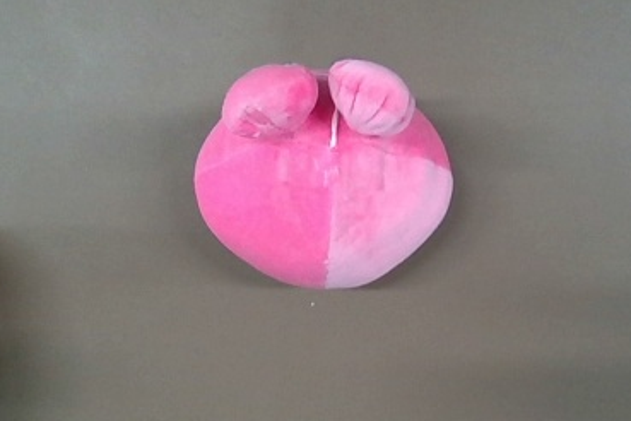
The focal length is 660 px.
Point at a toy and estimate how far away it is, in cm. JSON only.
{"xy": [322, 166], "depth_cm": 42.7}
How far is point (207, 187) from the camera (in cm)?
48.1
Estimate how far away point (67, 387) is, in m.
0.599
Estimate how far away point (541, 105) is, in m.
0.541
